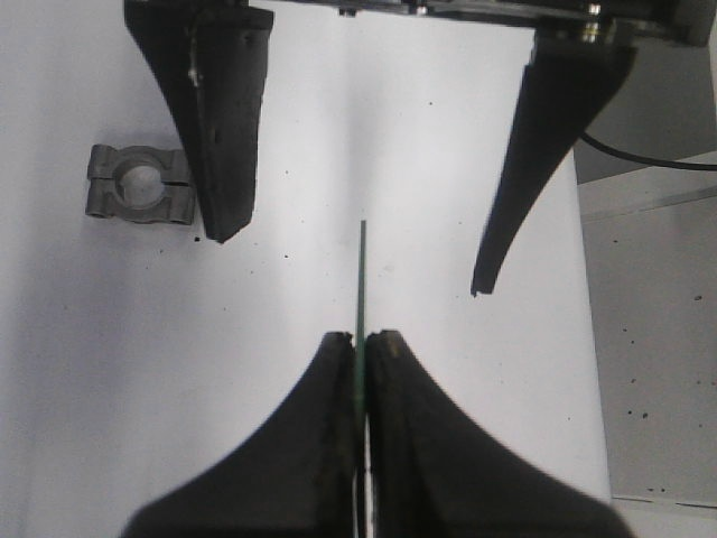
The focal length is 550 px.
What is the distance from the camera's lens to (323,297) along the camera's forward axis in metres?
0.293

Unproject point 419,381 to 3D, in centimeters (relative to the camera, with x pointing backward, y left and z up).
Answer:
(-9.4, -1.0, -2.4)

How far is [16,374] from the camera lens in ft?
0.898

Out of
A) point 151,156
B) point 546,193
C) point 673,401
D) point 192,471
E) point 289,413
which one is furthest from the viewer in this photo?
point 673,401

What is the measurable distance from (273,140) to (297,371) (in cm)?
12.9

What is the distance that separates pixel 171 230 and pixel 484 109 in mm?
191

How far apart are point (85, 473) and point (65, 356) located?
5.7cm

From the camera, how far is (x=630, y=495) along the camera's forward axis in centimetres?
60.5

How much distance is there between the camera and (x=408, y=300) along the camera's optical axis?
11.61 inches

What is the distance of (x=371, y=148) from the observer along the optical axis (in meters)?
0.314

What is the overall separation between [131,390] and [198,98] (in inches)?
7.24

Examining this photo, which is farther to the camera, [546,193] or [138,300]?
[546,193]

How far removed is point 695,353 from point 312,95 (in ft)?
1.620

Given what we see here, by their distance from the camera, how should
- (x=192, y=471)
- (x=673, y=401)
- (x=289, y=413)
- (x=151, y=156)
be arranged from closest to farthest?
(x=289, y=413), (x=192, y=471), (x=151, y=156), (x=673, y=401)

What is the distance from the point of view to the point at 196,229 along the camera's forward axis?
0.297 metres

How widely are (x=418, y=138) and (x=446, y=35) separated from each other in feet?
0.229

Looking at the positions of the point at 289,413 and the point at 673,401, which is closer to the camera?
the point at 289,413

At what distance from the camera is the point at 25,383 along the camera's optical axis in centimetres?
27.3

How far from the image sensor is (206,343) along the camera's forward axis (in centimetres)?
28.3

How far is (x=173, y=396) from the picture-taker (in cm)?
27.6

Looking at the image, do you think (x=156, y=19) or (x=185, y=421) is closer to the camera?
(x=156, y=19)

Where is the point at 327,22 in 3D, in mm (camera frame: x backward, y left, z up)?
(-332, 19, 133)

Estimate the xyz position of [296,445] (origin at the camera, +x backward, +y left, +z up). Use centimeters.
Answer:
(-7.3, 0.8, -2.7)
